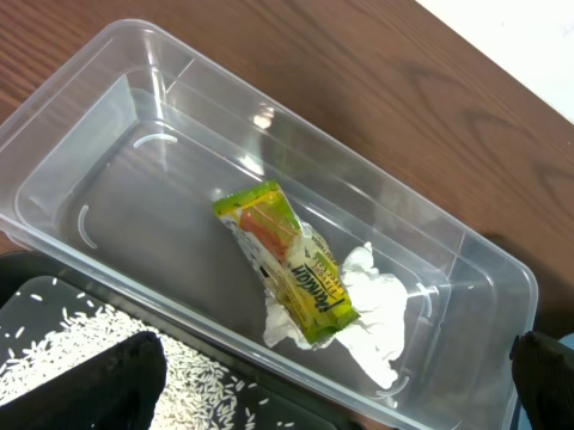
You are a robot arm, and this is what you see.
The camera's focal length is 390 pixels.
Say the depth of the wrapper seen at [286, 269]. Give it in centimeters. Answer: It's 28.2 centimeters away.
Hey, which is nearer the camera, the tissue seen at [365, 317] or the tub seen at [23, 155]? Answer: The tub sits closer.
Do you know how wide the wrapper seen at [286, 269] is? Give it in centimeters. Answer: Just about 5.6 centimeters.
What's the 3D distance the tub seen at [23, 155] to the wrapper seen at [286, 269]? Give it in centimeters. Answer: I'd say 16.5 centimeters.
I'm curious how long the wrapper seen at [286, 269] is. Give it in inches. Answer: 5.0 inches.
